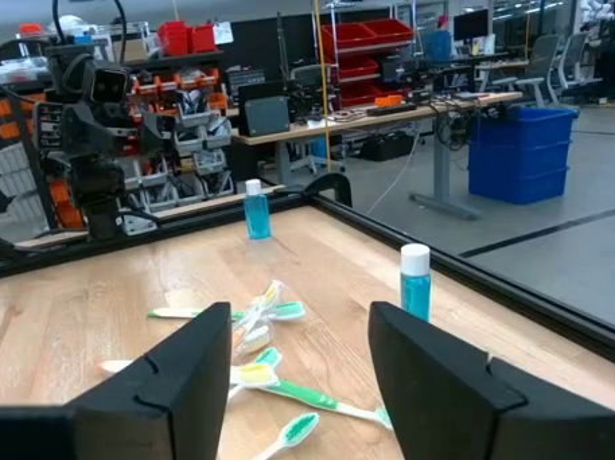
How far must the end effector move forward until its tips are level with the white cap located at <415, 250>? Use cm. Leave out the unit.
23.8
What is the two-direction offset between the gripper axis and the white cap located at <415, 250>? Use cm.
right: 11.8 and down: 7.5
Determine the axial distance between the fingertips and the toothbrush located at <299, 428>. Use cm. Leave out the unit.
13.5
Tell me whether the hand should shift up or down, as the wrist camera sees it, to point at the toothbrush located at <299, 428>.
down
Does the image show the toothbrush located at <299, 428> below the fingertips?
yes
